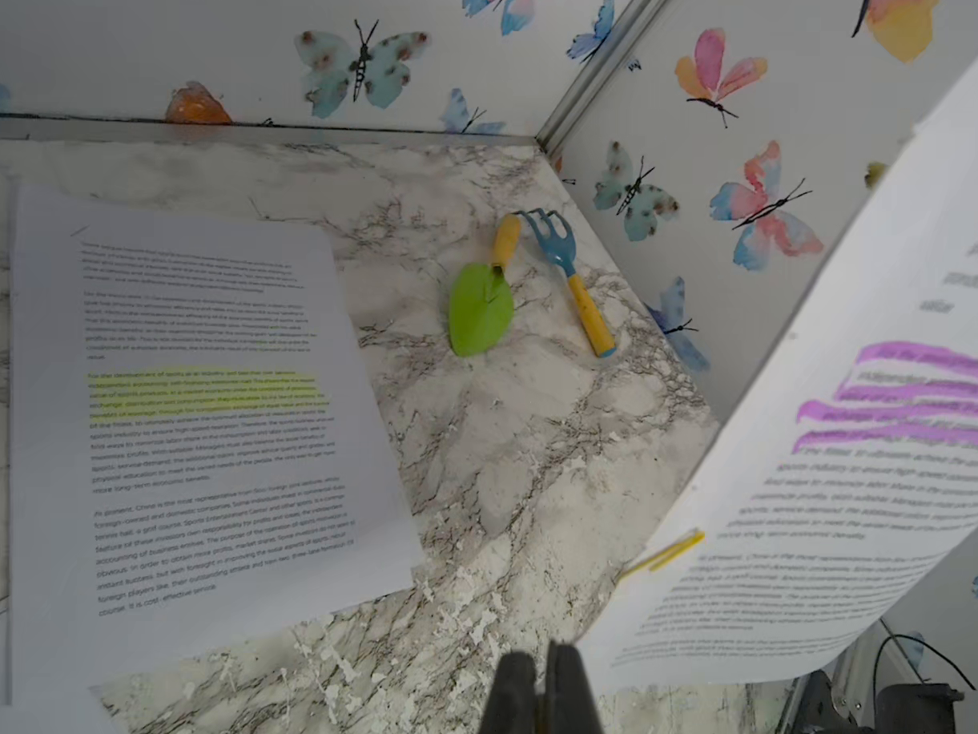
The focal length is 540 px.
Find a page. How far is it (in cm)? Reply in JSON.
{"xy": [211, 516], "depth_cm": 33.3}
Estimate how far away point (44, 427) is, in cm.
30.6
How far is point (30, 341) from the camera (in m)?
0.320
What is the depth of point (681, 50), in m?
0.734
